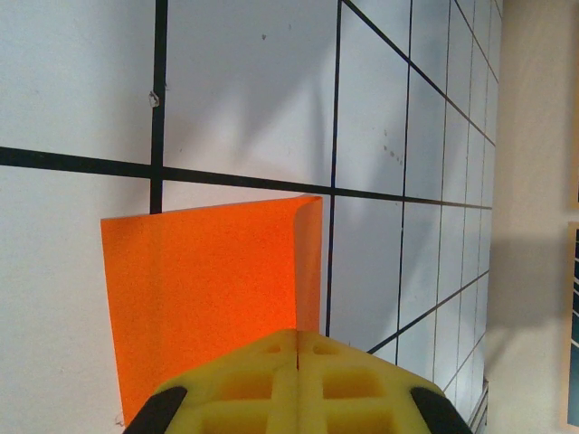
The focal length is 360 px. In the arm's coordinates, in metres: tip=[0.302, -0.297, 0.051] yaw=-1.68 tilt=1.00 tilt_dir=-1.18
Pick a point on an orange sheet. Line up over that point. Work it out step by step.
Orange sheet: pixel (204, 280)
Going straight down, the gripper lands at: (198, 321)
Gap right in the image ≈ 0.002 m
Gap up in the image ≈ 0.013 m
Image right, in the arm's axes = (cos(yaw), sin(yaw)) = (cos(-1.68), sin(-1.68)) = (-0.109, -0.994)
Image up, in the arm's axes = (-sin(yaw), cos(yaw)) = (0.994, -0.109)
Move = gap right × image right + gap up × image up = 0.002 × (-0.109, -0.994) + 0.013 × (0.994, -0.109) = (0.013, -0.003) m
New position = tip + move = (0.302, -0.297) + (0.013, -0.003) = (0.315, -0.300) m
Length of the move = √(0.013² + (-0.003)²) = 0.013 m
Lined up before moving (within 0.02 m)? 0.013 < 0.02, so yes
